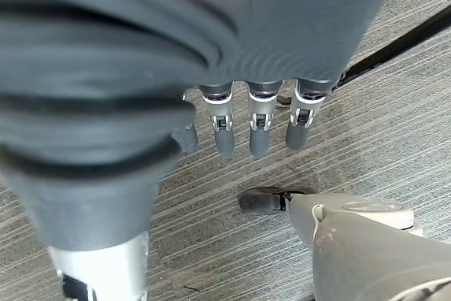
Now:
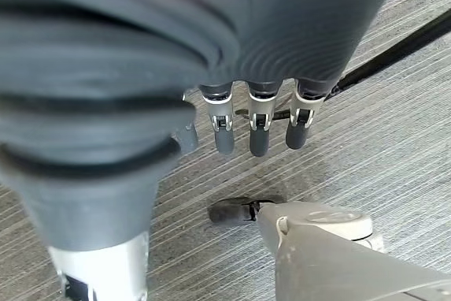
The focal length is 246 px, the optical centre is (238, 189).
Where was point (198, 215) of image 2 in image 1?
[228, 201]
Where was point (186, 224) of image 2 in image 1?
[216, 209]
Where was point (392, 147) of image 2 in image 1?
[434, 147]
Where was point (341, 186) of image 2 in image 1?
[375, 183]
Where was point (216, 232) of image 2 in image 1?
[244, 219]
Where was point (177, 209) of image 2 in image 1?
[208, 193]
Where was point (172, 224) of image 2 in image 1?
[203, 207]
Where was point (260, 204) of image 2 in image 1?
[291, 195]
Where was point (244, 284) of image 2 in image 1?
[267, 273]
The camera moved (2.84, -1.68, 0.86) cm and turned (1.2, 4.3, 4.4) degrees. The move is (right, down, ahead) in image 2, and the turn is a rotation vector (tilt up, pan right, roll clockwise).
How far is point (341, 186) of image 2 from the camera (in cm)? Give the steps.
Match in image 1: (375, 183)
Lens distortion: small
With the camera's turn undone = (375, 183) rotated by (-1.2, -4.3, -4.4) degrees = (351, 179)
Disparity in x = 351 − 341 = 10 px
Pixels from centre = 351 − 238 = 113 px
Depth = (focal length × move right − pixels from centre × move ahead) / disparity = (246 × 2.84 − 113 × 0.86) / 10 = (698.64 − 97.18) / 10 = 601.46 / 10 = 60.1 cm
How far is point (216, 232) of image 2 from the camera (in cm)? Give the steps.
Match in image 1: (244, 219)
Lens distortion: small
With the camera's turn undone = (244, 219) rotated by (-1.2, -4.3, -4.4) degrees = (228, 224)
Disparity in x = 228 − 216 = 12 px
Pixels from centre = 228 − 238 = -10 px
Depth = (focal length × move right − pixels from centre × move ahead) / disparity = (246 × 2.84 − (-10) × 0.86) / 12 = (698.64 − (-8.6)) / 12 = 707.24 / 12 = 58.9 cm
